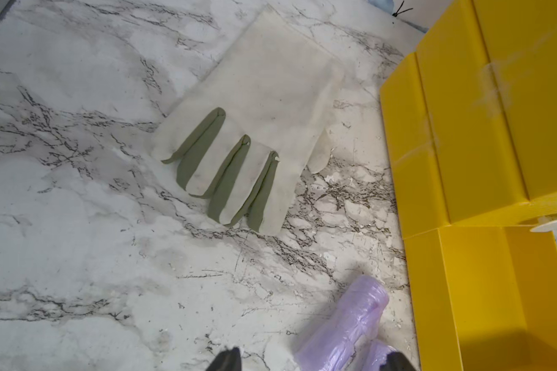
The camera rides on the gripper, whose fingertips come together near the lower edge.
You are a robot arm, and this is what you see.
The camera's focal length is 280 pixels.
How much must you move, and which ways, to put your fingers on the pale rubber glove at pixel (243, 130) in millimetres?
69 millimeters left, 14 millimeters up, 243 millimeters forward.
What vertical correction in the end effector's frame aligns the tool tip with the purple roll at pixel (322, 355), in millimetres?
135 millimeters down.
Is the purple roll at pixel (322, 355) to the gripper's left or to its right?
Right.
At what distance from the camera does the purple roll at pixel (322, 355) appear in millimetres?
246 millimeters.
